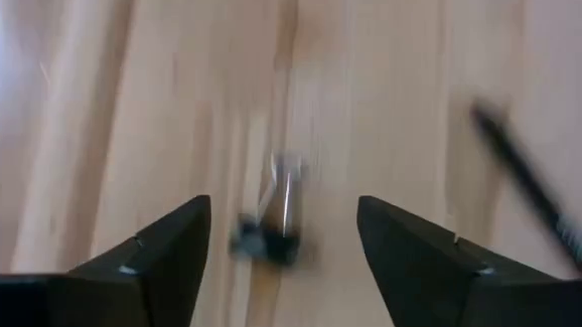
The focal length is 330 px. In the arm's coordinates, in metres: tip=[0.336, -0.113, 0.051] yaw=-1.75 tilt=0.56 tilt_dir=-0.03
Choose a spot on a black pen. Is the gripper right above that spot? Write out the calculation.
Black pen: at (527, 188)
Spot straight below the gripper: (293, 216)
Offset right in the picture: about 0.121 m
Offset up in the picture: about 0.014 m
Picture right, in the arm's axes = (cos(yaw), sin(yaw)) = (cos(-1.75), sin(-1.75)) = (-0.178, -0.984)
Picture up, in the arm's axes = (-sin(yaw), cos(yaw)) = (0.984, -0.178)
Move = offset right * picture right + offset up * picture up = 0.121 * (-0.178, -0.984) + 0.014 * (0.984, -0.178) = (-0.008, -0.122) m
New position = tip + move = (0.336, -0.113) + (-0.008, -0.122) = (0.328, -0.235) m
Distance to move = sqrt((-0.008)^2 + (-0.122)^2) = 0.122 m
Lined up (within 0.02 m)? 0.122 >= 0.02, so no
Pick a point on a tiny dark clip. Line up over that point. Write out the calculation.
Tiny dark clip: at (273, 228)
Spot straight below the gripper: (293, 216)
Offset right in the picture: about -0.011 m
Offset up in the picture: about -0.006 m
Picture right, in the arm's axes = (cos(yaw), sin(yaw)) = (cos(-1.75), sin(-1.75)) = (-0.178, -0.984)
Picture up, in the arm's axes = (-sin(yaw), cos(yaw)) = (0.984, -0.178)
Move = offset right * picture right + offset up * picture up = -0.011 * (-0.178, -0.984) + (-0.006) * (0.984, -0.178) = (-0.004, 0.012) m
New position = tip + move = (0.336, -0.113) + (-0.004, 0.012) = (0.332, -0.101) m
Distance to move = sqrt((-0.004)^2 + 0.012^2) = 0.013 m
Lined up to begin with (within 0.02 m)? 0.013 < 0.02, so yes
